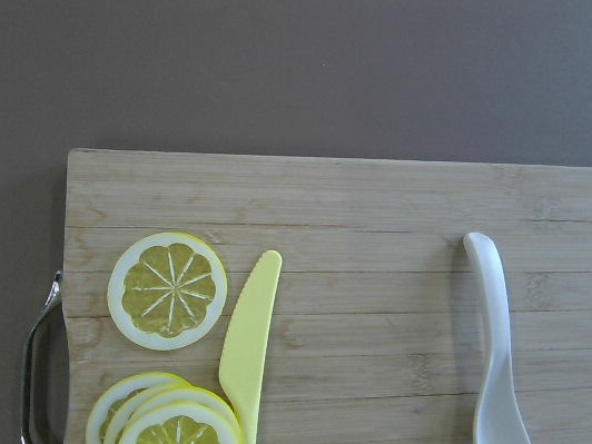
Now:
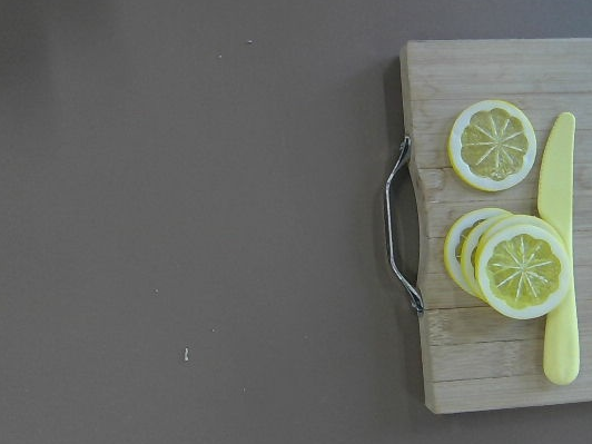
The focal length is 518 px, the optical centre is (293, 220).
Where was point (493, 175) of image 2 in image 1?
[163, 330]
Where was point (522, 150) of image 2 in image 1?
[206, 298]
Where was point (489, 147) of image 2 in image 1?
[161, 293]
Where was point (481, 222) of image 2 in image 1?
[139, 391]
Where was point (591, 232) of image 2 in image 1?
[291, 403]
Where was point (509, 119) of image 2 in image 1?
[192, 258]
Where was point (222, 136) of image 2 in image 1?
out of view
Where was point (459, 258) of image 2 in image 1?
[102, 440]
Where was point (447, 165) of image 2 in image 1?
[106, 313]
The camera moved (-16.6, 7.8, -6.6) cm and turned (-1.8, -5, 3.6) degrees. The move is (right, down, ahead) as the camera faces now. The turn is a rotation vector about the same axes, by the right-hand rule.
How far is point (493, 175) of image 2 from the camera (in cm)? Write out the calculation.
Same point in image 1: (163, 330)
Lens distortion: small
With the camera's turn undone = (163, 330) rotated by (1.8, 5, -3.6) degrees = (217, 318)
Disparity in x = 217 - 493 = -276 px
Pixels from centre = 217 - 293 = -76 px
Depth = (focal length * move right - pixels from centre * move ahead) / disparity = (518 * (-16.6) - (-76) * (-6.6)) / (-276) = (-8598.8 - 501.6) / (-276) = -9100.4 / (-276) = 33.0 cm
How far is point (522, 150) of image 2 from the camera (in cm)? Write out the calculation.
Same point in image 1: (206, 298)
Lens distortion: small
With the camera's turn undone = (206, 298) rotated by (1.8, 5, -3.6) degrees = (257, 285)
Disparity in x = 257 - 522 = -265 px
Pixels from centre = 257 - 293 = -36 px
Depth = (focal length * move right - pixels from centre * move ahead) / disparity = (518 * (-16.6) - (-36) * (-6.6)) / (-265) = (-8598.8 - 237.6) / (-265) = -8836.4 / (-265) = 33.3 cm
